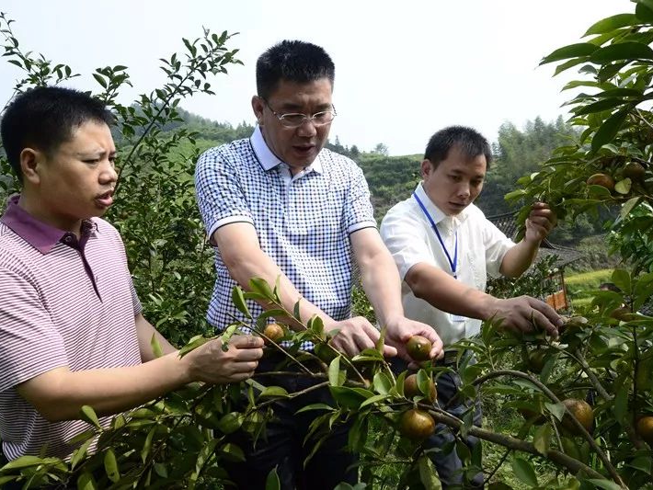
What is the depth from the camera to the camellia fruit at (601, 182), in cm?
155.0
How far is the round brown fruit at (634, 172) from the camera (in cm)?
157.4
